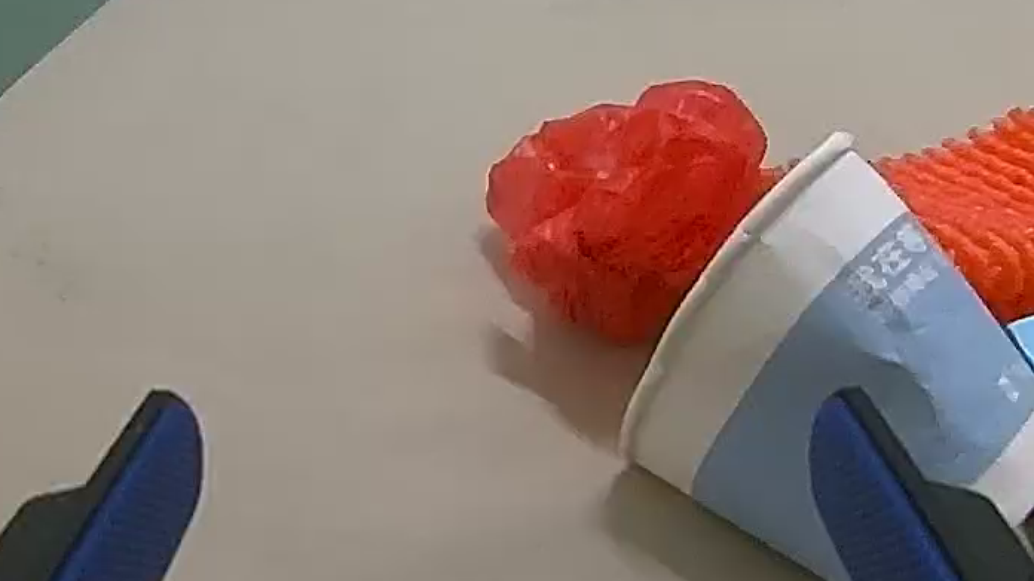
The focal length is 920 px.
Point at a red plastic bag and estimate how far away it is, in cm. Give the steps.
Pixel: (614, 205)
Endpoints: (538, 288), (730, 89)
Size in pixels = √((730 - 538)² + (288 - 89)²) = 277 px
Physical size ≈ 6.8 cm
Depth = focal length · physical size / size in pixels = 920 · 6.8 / 277 = 22.6 cm
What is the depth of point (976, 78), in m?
0.37
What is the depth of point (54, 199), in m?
0.30
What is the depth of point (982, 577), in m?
0.07
